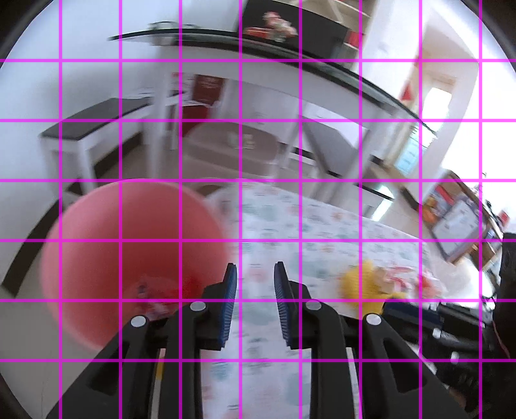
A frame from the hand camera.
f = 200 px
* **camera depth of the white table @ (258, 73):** 0.373 metres
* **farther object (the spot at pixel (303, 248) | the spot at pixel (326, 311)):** the spot at pixel (303, 248)
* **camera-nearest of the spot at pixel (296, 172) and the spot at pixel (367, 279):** the spot at pixel (367, 279)
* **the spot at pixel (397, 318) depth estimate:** 0.098 metres
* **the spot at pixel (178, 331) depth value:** 0.060 metres
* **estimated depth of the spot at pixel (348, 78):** 0.284 metres
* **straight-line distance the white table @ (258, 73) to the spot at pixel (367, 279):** 0.472 metres
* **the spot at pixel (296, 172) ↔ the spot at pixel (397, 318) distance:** 1.530 metres
